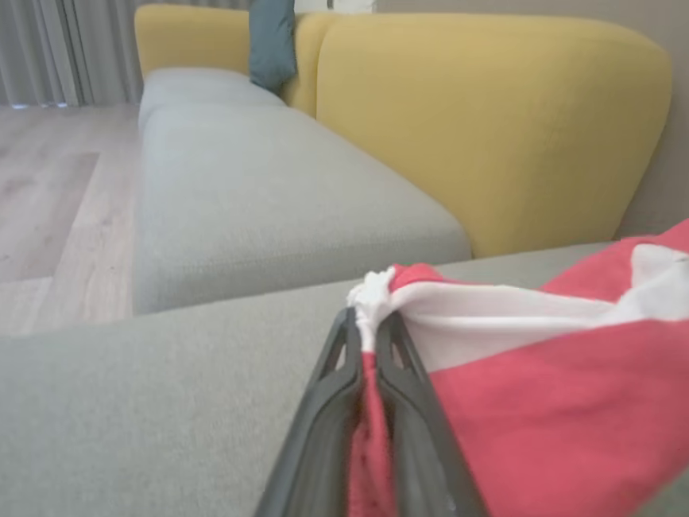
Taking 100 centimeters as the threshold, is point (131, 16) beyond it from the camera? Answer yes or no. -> yes
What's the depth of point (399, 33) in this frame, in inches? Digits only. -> 39.1
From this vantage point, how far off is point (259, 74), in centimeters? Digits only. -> 181.8
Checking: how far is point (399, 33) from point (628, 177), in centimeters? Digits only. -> 64.0
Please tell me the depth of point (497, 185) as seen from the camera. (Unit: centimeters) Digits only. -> 69.3
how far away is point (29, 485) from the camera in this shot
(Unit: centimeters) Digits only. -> 22.8
